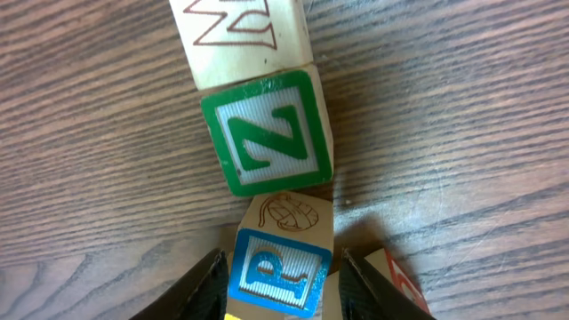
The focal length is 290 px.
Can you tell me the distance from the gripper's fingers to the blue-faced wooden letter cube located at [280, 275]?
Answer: Around 0.4cm.
